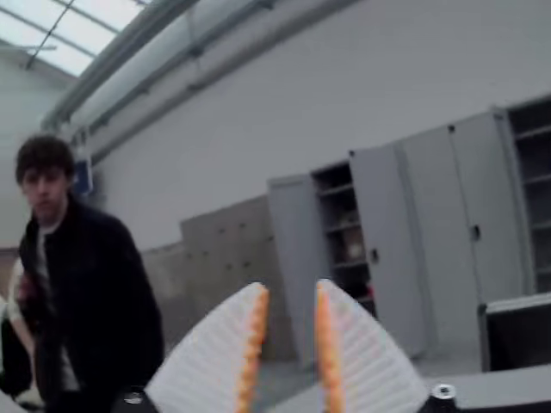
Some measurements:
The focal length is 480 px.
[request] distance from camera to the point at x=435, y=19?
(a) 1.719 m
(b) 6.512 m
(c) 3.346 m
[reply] (c)
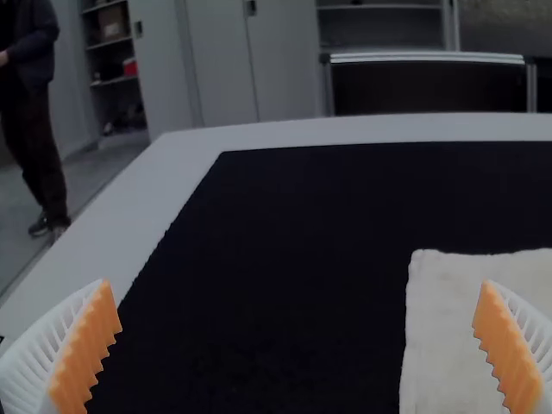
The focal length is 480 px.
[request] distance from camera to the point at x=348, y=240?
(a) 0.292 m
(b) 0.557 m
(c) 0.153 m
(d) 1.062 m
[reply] (b)
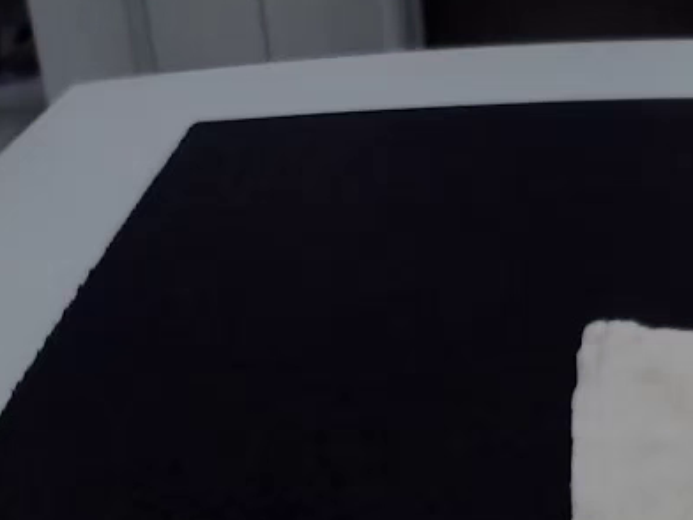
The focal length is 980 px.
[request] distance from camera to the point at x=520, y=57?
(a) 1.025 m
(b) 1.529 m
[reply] (a)
